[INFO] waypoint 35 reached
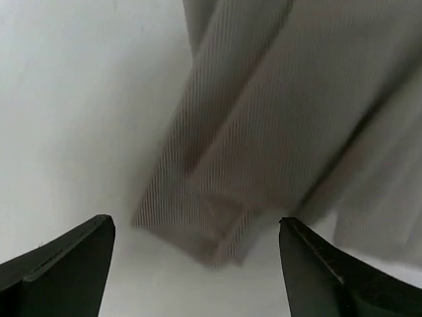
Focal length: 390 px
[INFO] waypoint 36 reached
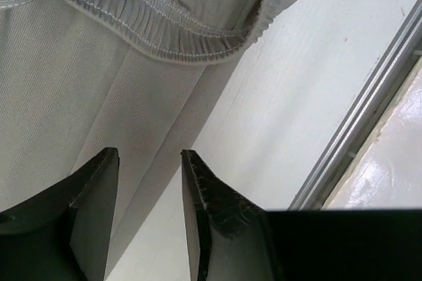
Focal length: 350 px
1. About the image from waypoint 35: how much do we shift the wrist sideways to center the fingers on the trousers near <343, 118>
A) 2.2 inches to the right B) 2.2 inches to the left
A
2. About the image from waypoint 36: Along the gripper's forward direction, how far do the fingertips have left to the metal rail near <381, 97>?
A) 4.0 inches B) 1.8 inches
A
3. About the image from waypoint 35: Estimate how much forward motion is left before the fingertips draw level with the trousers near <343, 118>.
1.0 inches
